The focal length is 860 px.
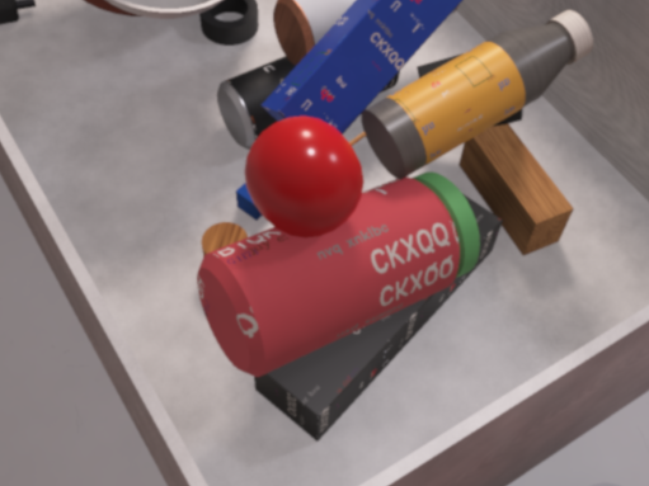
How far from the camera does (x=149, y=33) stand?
2.337 feet

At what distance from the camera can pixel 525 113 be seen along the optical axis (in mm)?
676

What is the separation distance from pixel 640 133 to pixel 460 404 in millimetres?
238

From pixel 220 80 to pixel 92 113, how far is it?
0.102m

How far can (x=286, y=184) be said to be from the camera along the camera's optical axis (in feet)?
1.372

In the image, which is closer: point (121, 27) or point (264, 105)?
point (264, 105)

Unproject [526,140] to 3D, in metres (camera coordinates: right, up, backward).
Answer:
(0.156, 0.079, -0.661)

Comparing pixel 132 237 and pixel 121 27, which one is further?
pixel 121 27

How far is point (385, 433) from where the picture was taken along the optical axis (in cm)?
52.5

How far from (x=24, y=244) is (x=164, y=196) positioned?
10.0cm

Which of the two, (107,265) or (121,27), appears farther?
(121,27)

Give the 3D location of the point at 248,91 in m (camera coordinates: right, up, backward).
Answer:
(-0.054, 0.106, -0.608)

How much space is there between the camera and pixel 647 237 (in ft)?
2.009

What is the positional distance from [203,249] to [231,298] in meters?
0.130

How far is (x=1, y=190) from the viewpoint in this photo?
24.49 inches

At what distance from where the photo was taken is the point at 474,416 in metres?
0.354

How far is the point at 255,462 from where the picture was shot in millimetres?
513
